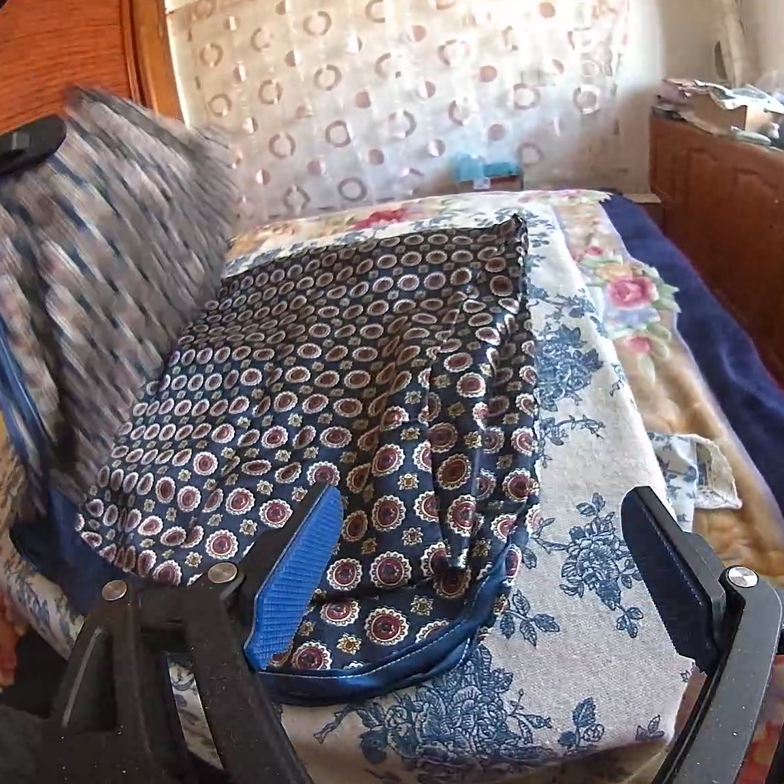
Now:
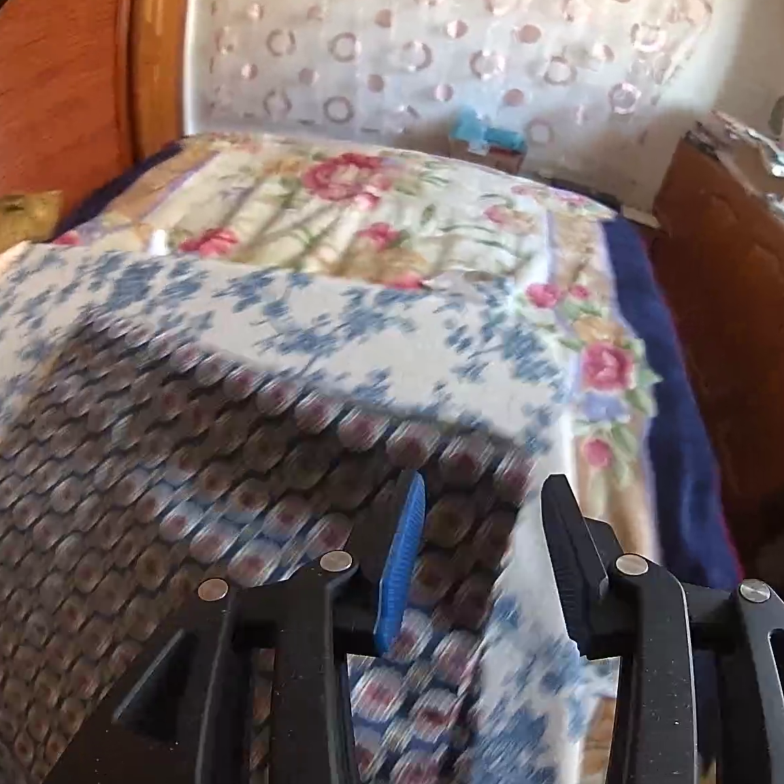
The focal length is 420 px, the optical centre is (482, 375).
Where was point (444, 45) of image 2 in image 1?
[421, 106]
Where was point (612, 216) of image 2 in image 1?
[610, 196]
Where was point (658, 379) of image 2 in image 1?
[676, 289]
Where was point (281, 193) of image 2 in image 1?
hidden
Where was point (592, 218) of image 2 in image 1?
[592, 202]
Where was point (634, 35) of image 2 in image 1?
[572, 41]
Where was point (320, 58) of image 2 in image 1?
[320, 149]
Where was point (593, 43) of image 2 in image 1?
[542, 61]
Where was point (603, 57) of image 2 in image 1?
[556, 70]
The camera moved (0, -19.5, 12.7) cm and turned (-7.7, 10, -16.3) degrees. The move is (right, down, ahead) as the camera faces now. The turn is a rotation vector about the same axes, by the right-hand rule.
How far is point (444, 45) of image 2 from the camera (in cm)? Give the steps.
Same point in image 1: (421, 106)
Lens distortion: too large to triangulate
Depth ≈ 135.9 cm
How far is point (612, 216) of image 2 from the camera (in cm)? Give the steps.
Same point in image 1: (610, 196)
Lens distortion: too large to triangulate
Depth ≈ 119.2 cm
